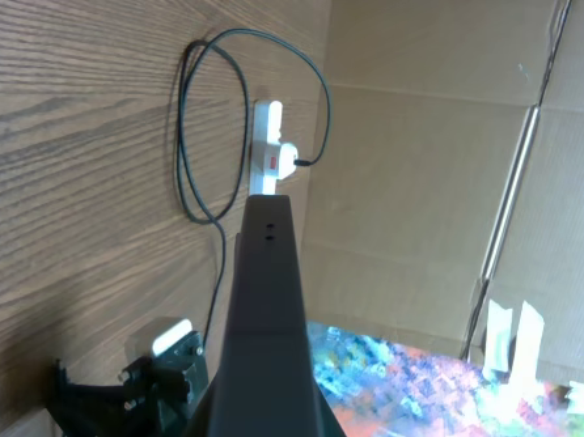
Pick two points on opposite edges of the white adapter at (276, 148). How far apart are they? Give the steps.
True size ≈ 6.4 cm
Endpoints: (251, 147), (295, 149)
Size in pixels = sqrt((295 - 251)^2 + (149 - 147)^2) = 44 px
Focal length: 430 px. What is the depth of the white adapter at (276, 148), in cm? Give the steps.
Distance = focal length * true size / size in pixels = 430 * 6.4 / 44 = 62.5 cm
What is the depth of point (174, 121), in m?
0.41
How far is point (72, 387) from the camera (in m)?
0.32
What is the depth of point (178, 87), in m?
0.41
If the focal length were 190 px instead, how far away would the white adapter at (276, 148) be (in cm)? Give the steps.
Distance = focal length * true size / size in pixels = 190 * 6.4 / 44 = 27.6 cm
